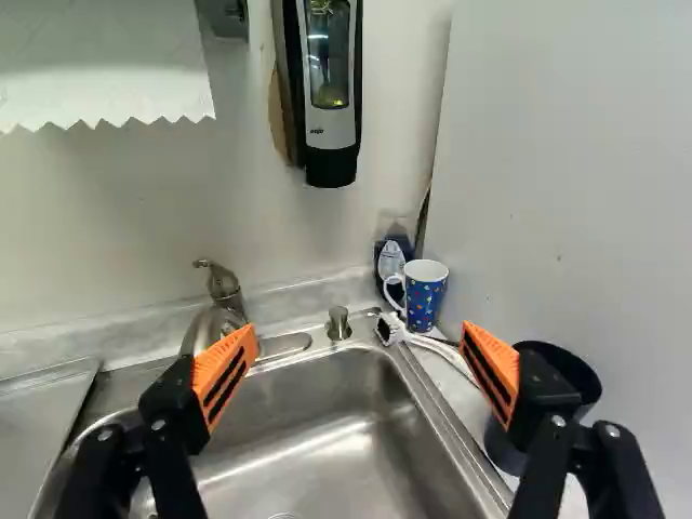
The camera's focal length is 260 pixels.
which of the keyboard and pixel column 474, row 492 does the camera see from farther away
No keyboard visible.
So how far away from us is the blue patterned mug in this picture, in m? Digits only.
0.509
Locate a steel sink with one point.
column 325, row 434
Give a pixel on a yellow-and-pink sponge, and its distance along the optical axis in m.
Not visible.
